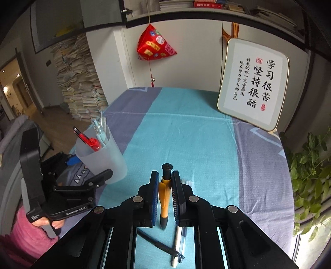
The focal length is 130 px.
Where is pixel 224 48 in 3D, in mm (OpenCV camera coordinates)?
(279, -435, 433)

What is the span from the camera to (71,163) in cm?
19.6

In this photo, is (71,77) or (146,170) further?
(71,77)

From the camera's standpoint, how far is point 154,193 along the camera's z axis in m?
0.082

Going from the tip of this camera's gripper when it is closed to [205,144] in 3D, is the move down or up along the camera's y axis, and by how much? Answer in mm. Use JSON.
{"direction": "up", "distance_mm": 30}

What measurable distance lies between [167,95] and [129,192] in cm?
34.9

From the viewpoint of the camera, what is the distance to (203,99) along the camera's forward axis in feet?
1.309

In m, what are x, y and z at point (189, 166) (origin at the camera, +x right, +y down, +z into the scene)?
(0.048, 0.049, 0.241)

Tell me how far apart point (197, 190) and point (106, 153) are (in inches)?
6.38

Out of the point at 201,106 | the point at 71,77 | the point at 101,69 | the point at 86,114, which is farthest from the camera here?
the point at 86,114

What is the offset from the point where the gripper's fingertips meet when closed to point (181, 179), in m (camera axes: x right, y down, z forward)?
(0.030, 0.033, 0.095)

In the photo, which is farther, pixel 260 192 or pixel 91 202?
pixel 260 192

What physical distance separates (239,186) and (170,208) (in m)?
0.130

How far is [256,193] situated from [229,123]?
0.191 metres

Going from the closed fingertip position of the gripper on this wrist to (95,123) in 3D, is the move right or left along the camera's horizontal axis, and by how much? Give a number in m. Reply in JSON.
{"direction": "left", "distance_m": 0.087}

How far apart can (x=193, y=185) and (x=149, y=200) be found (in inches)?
6.14

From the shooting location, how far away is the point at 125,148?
11.41 inches

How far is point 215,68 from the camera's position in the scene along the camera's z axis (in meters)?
0.525

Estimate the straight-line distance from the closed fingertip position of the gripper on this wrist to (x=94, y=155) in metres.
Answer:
0.111

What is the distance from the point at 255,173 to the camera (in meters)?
0.205

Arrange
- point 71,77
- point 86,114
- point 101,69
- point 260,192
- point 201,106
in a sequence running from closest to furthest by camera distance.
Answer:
point 260,192 → point 201,106 → point 101,69 → point 71,77 → point 86,114

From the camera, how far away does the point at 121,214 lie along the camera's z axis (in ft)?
0.194

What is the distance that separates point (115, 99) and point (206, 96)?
35.2 centimetres

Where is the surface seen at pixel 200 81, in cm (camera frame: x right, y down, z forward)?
(19.4, -31.9, 61.0)

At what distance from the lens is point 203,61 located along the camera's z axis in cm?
52.0

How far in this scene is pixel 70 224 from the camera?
0.163 m

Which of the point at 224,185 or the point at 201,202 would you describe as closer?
the point at 201,202
